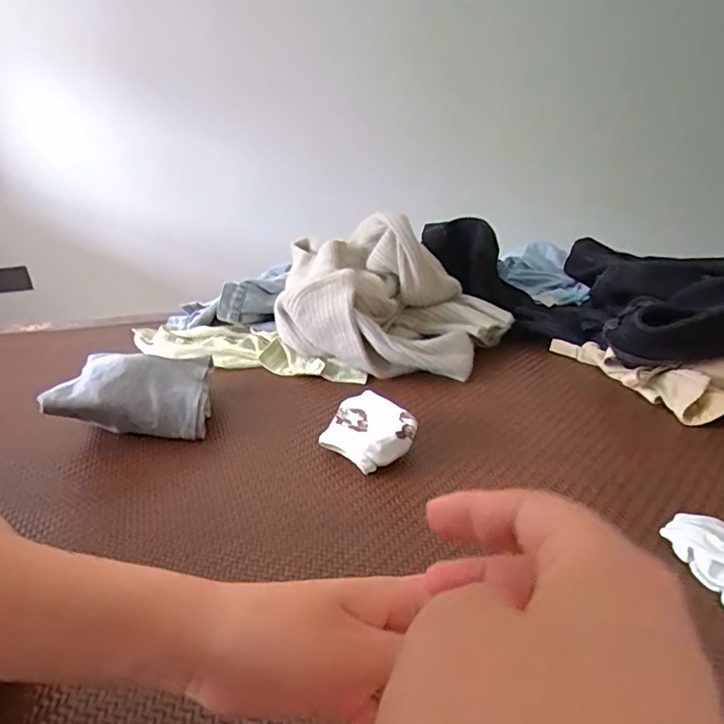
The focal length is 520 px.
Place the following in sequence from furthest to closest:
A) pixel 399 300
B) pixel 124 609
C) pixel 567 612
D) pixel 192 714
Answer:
pixel 399 300 → pixel 192 714 → pixel 124 609 → pixel 567 612

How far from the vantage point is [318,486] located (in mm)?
495

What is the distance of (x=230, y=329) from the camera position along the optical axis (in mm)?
849

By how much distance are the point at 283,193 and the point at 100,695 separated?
132.2 cm

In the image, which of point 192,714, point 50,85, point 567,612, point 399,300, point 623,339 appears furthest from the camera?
point 50,85

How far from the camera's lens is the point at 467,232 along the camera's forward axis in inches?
34.00

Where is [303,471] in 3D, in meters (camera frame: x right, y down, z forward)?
(-0.058, 0.109, 0.520)

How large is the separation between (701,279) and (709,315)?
100 millimetres

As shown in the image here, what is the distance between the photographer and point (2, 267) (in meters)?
1.887

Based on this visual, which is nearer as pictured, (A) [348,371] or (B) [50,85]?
(A) [348,371]

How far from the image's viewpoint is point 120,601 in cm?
22.0

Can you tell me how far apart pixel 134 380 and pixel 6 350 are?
18.71 inches

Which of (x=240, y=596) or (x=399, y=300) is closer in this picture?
(x=240, y=596)

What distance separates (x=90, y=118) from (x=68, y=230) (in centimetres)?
39.6

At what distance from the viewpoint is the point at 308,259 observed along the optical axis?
0.833m

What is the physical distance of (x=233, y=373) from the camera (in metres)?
0.760

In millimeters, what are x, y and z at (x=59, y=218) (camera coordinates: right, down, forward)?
(-1078, -512, 1861)

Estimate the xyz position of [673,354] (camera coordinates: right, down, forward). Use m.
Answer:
(0.340, -0.008, 0.569)

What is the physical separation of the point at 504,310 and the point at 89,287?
164.6 centimetres

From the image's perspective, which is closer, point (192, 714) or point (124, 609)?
point (124, 609)

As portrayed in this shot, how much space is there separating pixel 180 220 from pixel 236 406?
4.109 ft

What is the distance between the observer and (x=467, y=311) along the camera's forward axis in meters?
0.774

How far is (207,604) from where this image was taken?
0.713 feet
